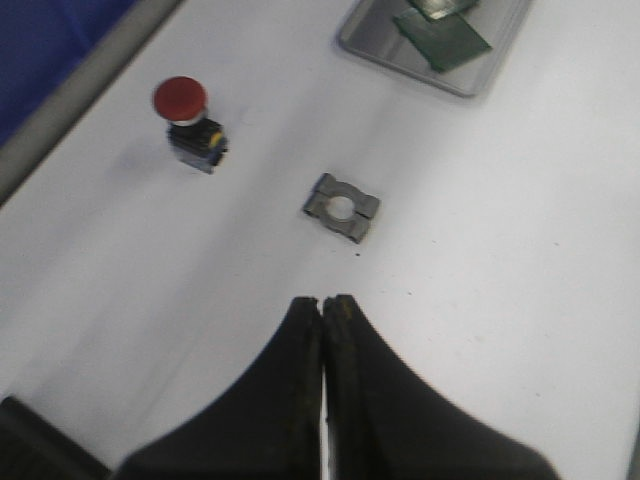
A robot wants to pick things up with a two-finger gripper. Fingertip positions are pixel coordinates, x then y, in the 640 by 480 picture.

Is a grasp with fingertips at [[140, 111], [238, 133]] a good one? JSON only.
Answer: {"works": true}

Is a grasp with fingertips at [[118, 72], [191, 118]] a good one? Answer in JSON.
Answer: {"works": false, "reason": "finger_hits_object"}

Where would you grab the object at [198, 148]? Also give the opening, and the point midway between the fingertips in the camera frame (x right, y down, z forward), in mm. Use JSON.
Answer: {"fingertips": [[151, 136], [226, 110]], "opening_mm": 60, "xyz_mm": [-101, -72, 377]}

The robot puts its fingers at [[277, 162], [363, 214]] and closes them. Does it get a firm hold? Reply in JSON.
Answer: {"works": false, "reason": "finger_hits_object"}

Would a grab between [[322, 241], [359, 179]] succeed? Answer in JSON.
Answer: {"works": true}

